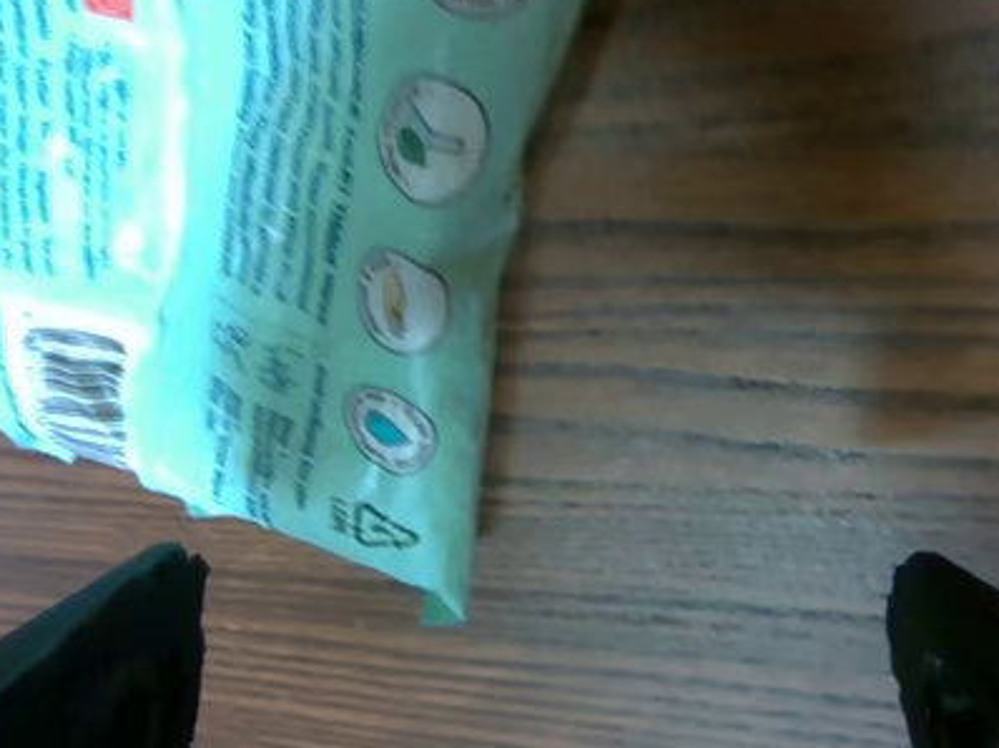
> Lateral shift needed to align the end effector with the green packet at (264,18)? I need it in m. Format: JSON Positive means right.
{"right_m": -0.032}
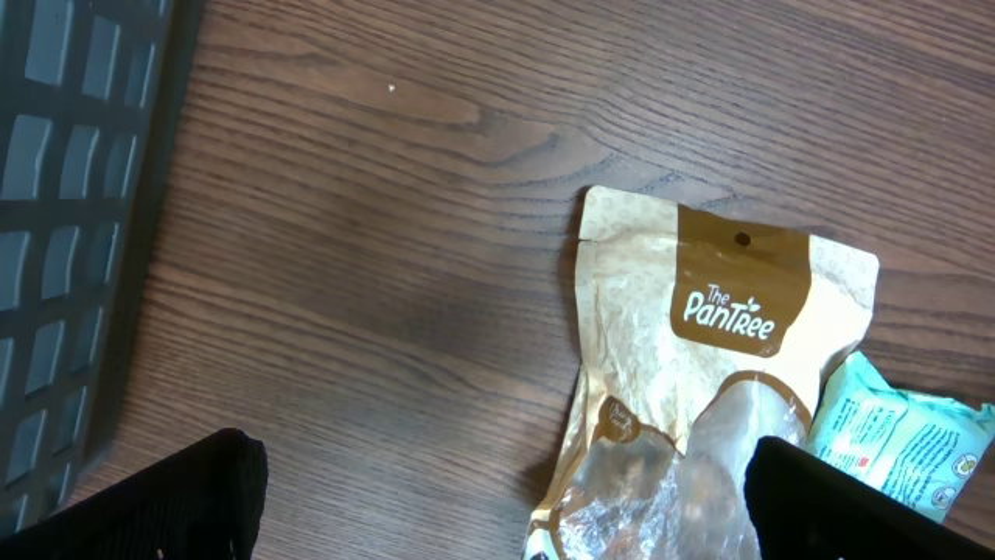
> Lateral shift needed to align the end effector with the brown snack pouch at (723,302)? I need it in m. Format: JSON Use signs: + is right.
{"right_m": 0.101}
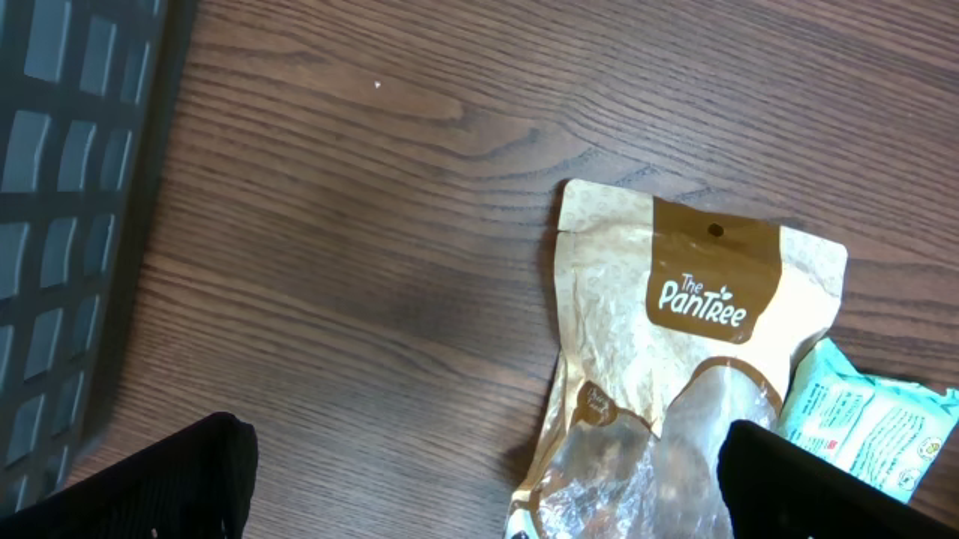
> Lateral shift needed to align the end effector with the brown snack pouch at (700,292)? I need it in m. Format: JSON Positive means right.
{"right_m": 0.103}
